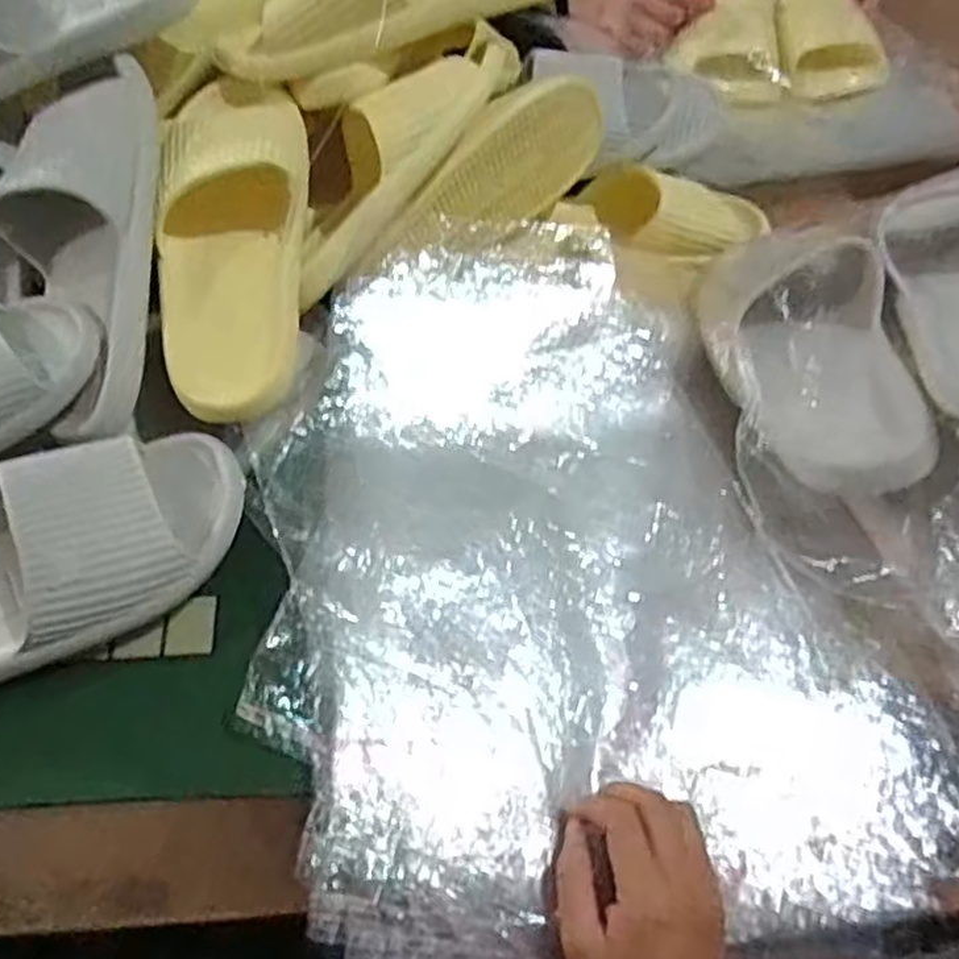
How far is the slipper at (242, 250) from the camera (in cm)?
56.3
